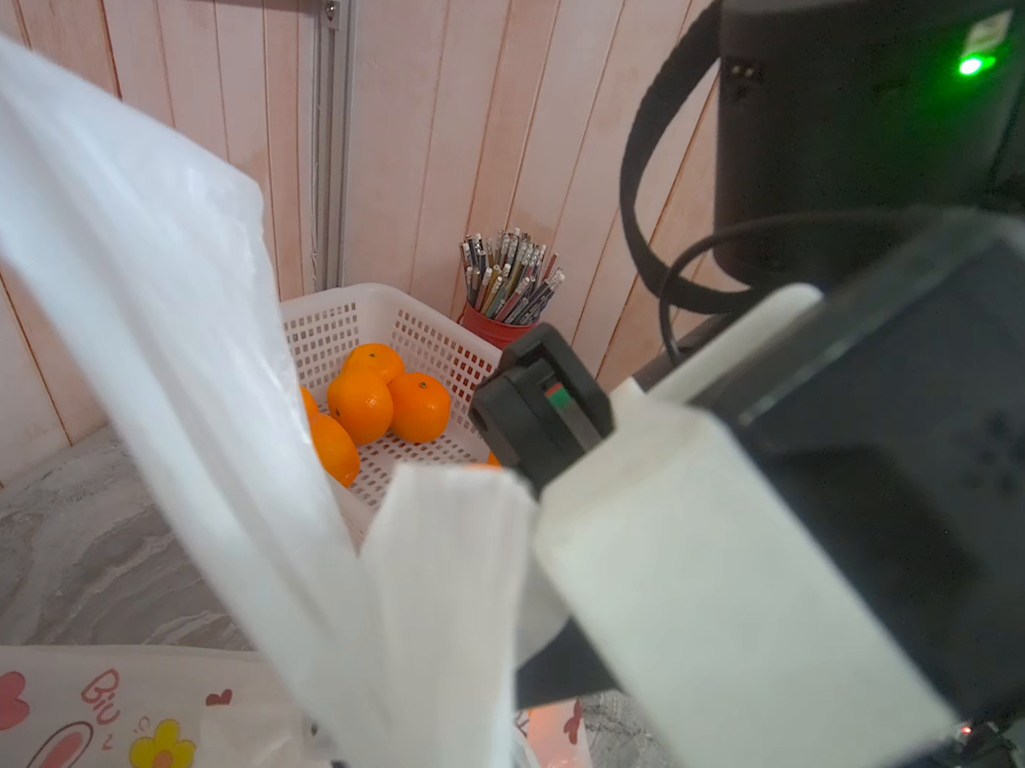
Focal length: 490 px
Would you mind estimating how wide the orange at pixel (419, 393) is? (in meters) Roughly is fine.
approximately 0.06m
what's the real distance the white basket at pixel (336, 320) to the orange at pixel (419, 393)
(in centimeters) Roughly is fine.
approximately 13cm
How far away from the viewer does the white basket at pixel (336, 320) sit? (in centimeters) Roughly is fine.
approximately 56cm
